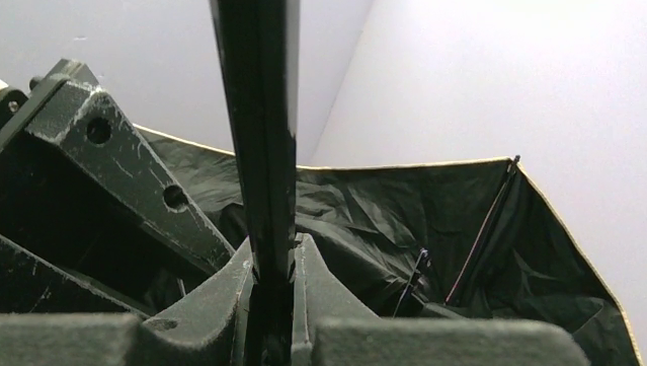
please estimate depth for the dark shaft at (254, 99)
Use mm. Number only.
57
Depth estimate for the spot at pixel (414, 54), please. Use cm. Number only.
72.8
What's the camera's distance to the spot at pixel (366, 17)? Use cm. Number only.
80.2
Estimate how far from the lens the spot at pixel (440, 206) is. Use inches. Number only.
14.9
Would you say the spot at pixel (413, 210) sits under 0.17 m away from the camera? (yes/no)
No.
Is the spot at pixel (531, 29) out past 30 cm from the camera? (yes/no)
Yes.
